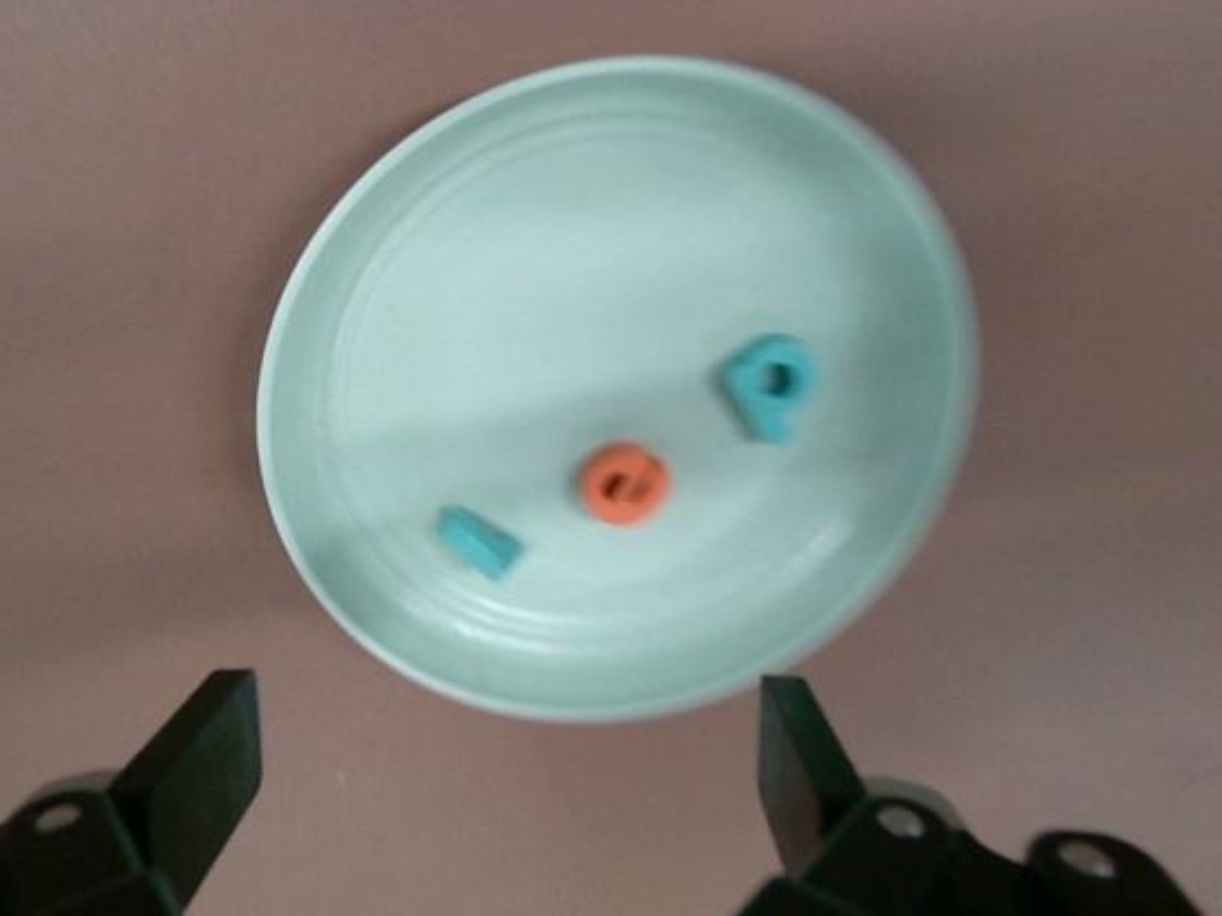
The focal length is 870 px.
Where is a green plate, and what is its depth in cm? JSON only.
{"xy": [410, 264], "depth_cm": 23.5}
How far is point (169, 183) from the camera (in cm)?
22.3
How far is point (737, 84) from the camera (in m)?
0.21
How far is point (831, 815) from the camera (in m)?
0.11
